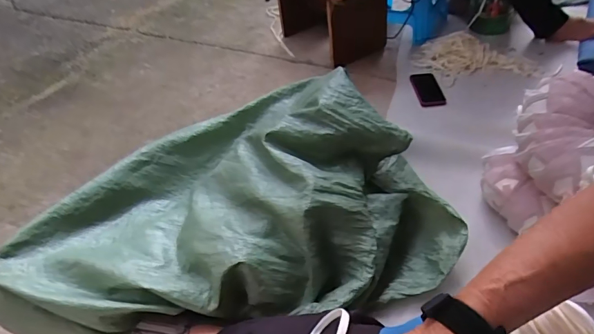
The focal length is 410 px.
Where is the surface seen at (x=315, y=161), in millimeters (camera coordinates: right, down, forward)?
(43, -12, 865)

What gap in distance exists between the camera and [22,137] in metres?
1.471

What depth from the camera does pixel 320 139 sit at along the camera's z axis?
2.715 ft

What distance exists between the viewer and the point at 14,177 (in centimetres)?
130.5

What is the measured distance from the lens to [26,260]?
74.7 centimetres

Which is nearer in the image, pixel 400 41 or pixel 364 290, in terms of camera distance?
pixel 364 290

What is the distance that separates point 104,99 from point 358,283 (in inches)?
50.25

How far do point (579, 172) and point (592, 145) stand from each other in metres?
0.062

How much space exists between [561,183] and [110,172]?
0.866 m

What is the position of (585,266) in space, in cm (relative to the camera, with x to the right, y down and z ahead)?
(20.8, 7.2, 27.1)

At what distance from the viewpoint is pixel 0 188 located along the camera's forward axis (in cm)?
127.1

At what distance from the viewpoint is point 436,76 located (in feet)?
4.520

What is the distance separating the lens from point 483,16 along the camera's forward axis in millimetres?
1494

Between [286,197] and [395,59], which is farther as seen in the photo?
[395,59]

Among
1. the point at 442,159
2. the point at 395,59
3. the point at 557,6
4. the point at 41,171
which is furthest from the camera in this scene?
the point at 557,6

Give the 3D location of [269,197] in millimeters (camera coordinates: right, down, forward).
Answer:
(-47, 56, 760)

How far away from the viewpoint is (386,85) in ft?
4.698

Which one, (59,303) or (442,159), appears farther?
(442,159)

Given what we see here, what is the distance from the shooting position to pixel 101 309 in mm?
685

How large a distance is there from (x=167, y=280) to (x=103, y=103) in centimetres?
105.0

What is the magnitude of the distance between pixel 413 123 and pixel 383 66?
39.2cm

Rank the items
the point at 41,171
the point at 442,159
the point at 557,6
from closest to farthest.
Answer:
1. the point at 442,159
2. the point at 41,171
3. the point at 557,6

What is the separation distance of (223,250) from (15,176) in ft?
3.028
